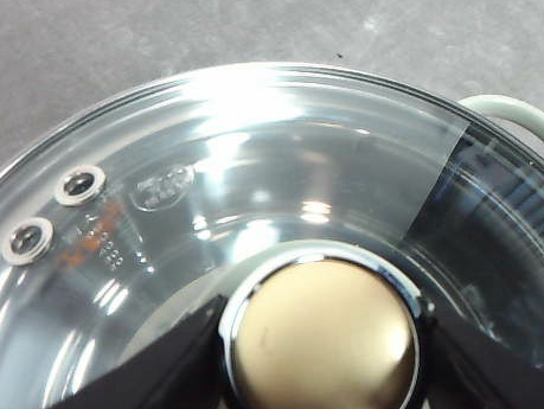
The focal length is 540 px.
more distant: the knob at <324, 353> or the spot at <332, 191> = spot at <332, 191>
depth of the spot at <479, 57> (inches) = 15.9
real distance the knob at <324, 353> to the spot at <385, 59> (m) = 0.331
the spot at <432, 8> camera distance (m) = 0.424
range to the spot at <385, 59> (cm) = 40.0
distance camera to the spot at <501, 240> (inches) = 8.4
